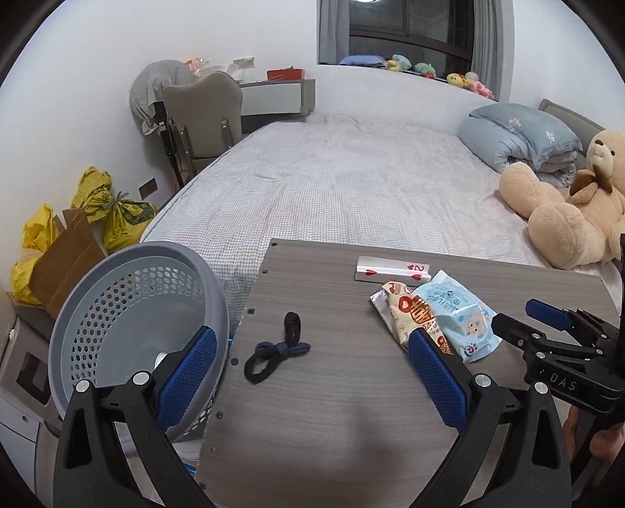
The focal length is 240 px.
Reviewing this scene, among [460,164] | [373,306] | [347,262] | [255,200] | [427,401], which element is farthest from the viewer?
[460,164]

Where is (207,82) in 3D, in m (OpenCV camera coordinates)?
(-0.480, -0.817, 0.785)

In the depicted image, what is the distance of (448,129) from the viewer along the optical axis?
136.2 cm

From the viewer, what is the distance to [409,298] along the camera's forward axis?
0.699 feet

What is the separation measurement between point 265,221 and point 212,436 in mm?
432

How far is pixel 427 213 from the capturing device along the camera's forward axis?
556 mm

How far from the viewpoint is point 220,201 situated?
58.2cm

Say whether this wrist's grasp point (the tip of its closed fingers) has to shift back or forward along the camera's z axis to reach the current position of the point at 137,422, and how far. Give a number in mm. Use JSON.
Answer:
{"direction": "back", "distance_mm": 89}

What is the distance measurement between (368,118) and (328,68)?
0.465 m

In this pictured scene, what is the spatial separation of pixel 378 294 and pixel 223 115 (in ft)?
3.844

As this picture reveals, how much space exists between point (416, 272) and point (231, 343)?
213 mm

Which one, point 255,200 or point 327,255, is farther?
point 255,200

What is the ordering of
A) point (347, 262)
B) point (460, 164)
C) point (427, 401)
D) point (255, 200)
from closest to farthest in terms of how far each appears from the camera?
point (427, 401)
point (347, 262)
point (255, 200)
point (460, 164)

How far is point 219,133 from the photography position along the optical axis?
1.050 metres

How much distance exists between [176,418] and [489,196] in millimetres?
977

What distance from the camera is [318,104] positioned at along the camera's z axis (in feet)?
4.692

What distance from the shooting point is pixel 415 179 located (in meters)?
0.705

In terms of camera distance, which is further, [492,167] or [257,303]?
[492,167]

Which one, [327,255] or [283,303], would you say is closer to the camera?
[283,303]

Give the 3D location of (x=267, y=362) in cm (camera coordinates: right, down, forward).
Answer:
(-4.0, 8.9, 19.7)

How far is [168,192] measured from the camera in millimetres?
1510

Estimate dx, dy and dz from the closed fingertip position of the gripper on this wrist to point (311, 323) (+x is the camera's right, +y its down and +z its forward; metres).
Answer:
(-0.002, 0.026, 0.101)

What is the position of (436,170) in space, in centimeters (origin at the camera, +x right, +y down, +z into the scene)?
(47.4, -35.2, 78.8)

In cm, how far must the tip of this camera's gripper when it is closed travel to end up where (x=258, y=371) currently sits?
10.3

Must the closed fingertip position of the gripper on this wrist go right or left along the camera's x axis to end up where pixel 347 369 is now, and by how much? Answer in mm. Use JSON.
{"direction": "right", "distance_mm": 31}

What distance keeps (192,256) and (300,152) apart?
2.378 ft

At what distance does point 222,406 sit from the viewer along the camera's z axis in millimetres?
168
